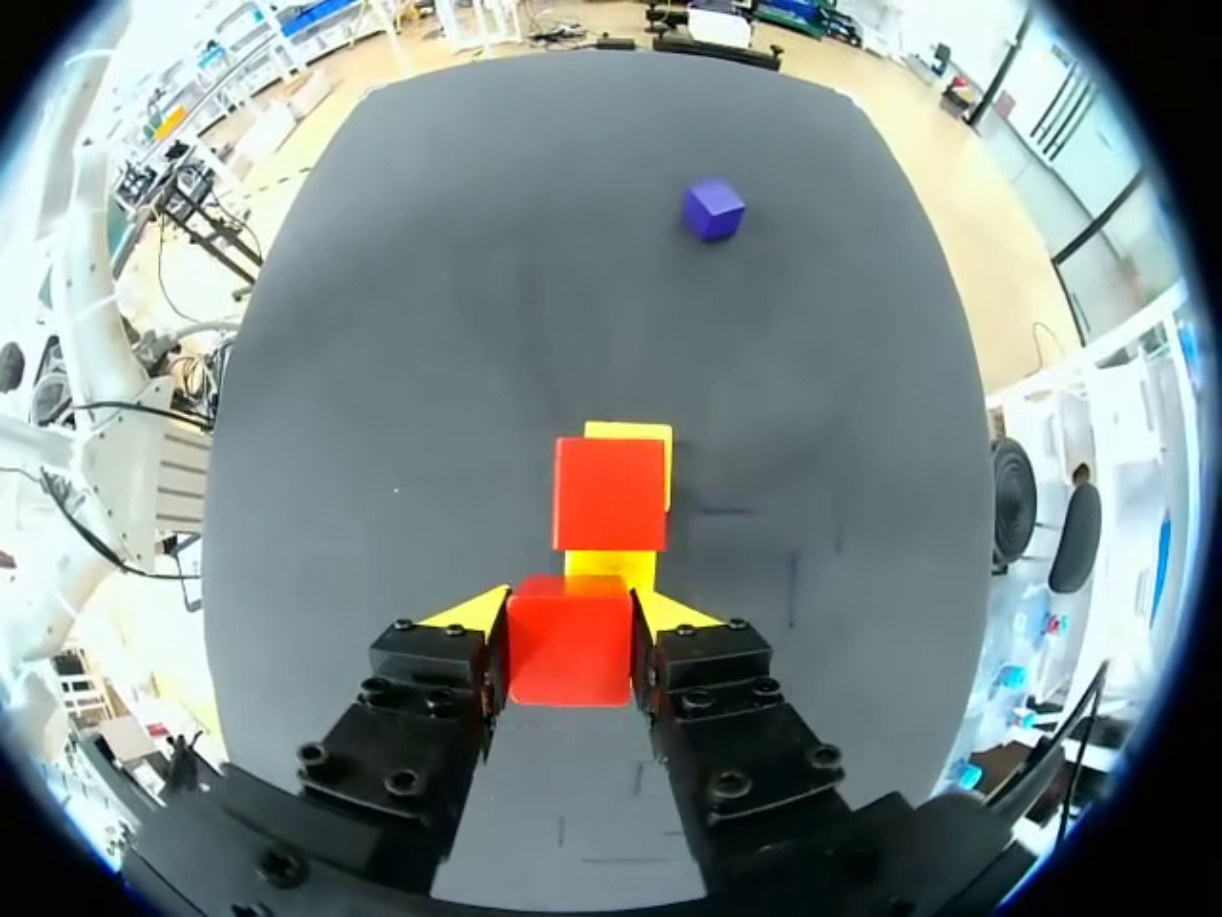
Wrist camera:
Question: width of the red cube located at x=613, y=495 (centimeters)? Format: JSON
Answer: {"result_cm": 3.0}

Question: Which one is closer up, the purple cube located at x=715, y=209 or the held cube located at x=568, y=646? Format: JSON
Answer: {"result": "held cube"}

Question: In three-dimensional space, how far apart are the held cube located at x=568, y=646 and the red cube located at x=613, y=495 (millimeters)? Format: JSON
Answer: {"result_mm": 41}

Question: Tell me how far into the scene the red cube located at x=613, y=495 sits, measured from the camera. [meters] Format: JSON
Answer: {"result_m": 0.106}

